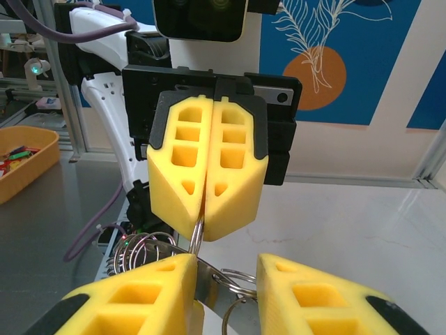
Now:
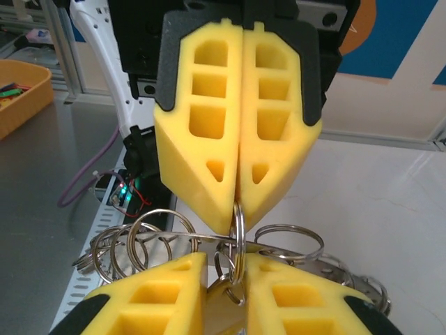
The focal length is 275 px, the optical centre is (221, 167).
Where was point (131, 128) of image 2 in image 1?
[134, 183]
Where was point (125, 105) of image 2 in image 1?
[128, 162]
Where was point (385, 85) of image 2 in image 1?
[363, 130]
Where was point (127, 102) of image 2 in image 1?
[130, 159]
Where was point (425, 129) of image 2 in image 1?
[408, 168]
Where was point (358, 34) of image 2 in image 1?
[333, 89]
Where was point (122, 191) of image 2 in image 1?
[125, 242]
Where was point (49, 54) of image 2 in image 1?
[56, 118]
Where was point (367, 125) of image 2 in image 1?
[354, 167]
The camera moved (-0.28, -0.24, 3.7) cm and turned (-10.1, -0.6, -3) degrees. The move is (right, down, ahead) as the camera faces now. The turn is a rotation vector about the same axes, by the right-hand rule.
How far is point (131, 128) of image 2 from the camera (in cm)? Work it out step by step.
In image 1: (134, 183)
Lens distortion: small
With the camera's turn undone = (134, 183) rotated by (10.1, 0.6, 3) degrees = (137, 130)
Parallax in x = 137 − 131 = 6 px, too small to triangulate
Depth ≈ 38.6 cm
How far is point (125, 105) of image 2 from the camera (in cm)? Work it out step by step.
In image 1: (128, 162)
Lens distortion: small
With the camera's turn undone = (128, 162) rotated by (10.1, 0.6, 3) degrees = (131, 108)
Parallax in x = 131 − 125 = 6 px, too small to triangulate
Depth ≈ 38.9 cm
